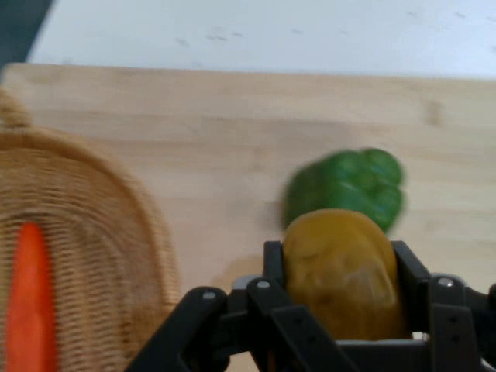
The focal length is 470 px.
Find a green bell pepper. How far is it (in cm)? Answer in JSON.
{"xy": [348, 186], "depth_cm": 29.1}
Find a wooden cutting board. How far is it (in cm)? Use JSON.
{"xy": [194, 123], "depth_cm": 39.9}
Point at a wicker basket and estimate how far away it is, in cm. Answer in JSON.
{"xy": [93, 233], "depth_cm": 35.5}
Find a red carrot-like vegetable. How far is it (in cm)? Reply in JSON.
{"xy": [31, 302], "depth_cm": 32.1}
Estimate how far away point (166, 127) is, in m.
0.400
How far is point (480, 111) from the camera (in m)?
0.385
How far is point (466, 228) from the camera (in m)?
0.355
